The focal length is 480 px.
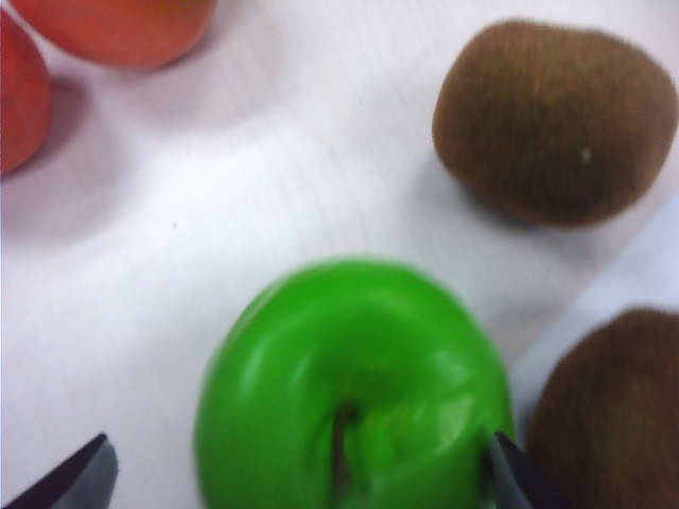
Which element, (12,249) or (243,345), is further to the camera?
(12,249)

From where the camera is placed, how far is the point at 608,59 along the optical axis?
0.13 meters

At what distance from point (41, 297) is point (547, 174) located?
0.19m

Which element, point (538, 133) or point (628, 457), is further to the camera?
point (538, 133)

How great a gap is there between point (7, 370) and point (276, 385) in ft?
0.46

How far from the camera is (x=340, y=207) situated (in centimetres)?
18.6

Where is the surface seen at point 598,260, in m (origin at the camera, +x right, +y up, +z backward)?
(0.090, -0.003, -0.172)

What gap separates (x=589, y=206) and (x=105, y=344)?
0.17 m

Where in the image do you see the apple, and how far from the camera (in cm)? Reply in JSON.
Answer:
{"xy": [357, 387], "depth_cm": 10.6}

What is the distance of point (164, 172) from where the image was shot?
197mm

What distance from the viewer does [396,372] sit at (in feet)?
0.34

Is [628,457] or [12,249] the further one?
[12,249]

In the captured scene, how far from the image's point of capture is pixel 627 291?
0.17 meters

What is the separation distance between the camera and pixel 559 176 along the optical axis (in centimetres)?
14.0

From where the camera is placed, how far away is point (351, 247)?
182mm

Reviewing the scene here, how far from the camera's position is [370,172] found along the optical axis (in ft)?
0.62

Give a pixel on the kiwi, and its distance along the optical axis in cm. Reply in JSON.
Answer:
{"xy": [556, 121], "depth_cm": 13.4}

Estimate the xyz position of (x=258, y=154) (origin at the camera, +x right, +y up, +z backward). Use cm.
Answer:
(-3.5, 4.0, -19.5)

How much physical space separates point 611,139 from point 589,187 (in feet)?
0.05
